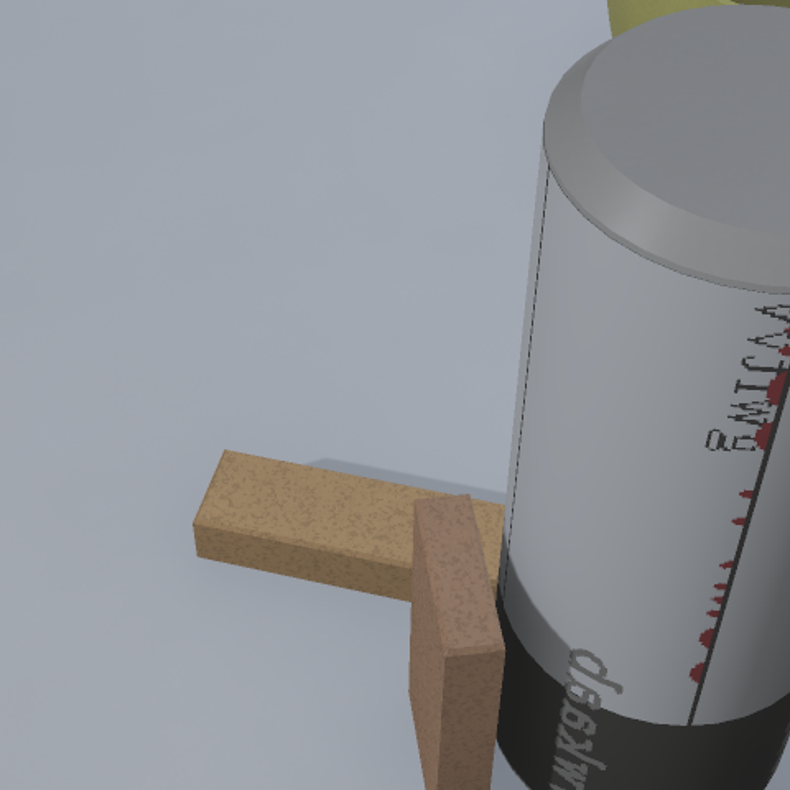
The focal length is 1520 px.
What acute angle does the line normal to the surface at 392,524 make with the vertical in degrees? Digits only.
0
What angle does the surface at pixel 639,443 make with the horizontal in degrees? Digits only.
90
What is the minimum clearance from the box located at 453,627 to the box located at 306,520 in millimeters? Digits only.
16
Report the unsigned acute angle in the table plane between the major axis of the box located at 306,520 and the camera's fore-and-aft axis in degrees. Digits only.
77
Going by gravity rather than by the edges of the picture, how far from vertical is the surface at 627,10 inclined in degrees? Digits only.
8
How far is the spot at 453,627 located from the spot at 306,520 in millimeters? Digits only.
76
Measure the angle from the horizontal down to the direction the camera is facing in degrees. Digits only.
47
